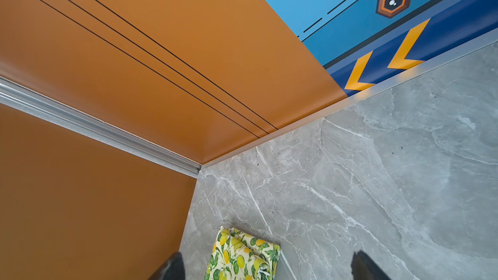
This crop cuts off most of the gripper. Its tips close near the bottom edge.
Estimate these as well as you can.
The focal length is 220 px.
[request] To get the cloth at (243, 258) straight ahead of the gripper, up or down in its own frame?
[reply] down
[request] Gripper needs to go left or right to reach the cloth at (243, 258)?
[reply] left
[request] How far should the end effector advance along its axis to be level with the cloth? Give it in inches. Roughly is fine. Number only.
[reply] 9
